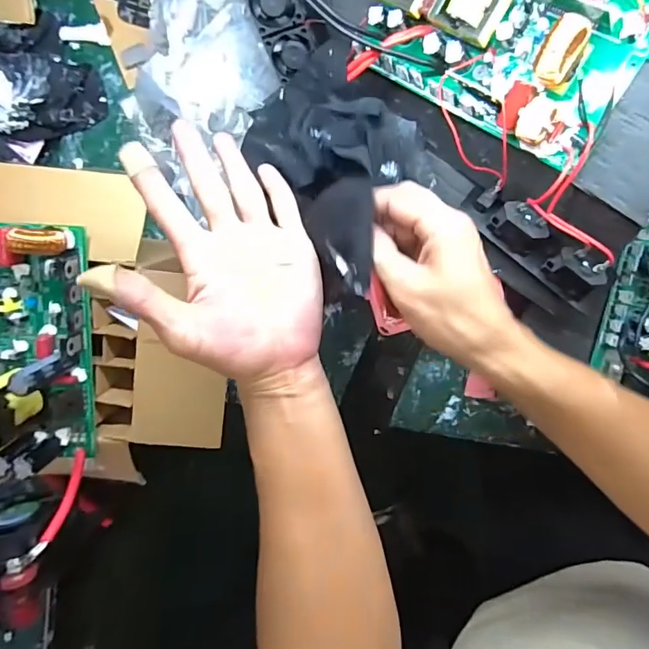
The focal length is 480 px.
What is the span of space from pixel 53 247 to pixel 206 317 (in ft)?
0.514

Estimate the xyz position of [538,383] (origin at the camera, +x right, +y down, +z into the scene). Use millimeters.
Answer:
(125, 32, 270)

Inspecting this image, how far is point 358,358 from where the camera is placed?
532 millimetres

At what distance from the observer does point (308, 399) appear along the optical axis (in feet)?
1.072

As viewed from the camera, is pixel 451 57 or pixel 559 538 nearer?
pixel 451 57

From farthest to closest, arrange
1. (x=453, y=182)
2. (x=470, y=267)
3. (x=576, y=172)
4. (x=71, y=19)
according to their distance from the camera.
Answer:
(x=71, y=19)
(x=453, y=182)
(x=576, y=172)
(x=470, y=267)

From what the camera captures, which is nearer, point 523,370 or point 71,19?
point 523,370

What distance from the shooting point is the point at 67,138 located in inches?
19.68

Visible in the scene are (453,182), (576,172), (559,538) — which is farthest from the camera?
(559,538)

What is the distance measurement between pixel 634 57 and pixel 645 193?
0.090 m

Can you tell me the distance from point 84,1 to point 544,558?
97.1 centimetres

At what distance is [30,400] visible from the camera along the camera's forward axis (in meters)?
0.394

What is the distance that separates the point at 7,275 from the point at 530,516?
799 mm

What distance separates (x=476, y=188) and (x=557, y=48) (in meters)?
0.137

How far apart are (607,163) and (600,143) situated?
1.5 centimetres

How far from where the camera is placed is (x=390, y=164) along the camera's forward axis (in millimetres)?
366

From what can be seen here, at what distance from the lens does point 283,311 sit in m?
0.305

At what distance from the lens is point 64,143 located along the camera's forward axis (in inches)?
19.80

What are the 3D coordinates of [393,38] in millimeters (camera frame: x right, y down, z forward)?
(54, -221, 335)

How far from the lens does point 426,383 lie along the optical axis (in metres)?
0.531

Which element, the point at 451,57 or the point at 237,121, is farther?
the point at 237,121

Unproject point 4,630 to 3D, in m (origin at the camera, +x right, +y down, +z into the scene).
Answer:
(-0.385, 0.365, 0.687)

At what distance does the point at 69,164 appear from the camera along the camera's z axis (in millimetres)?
518
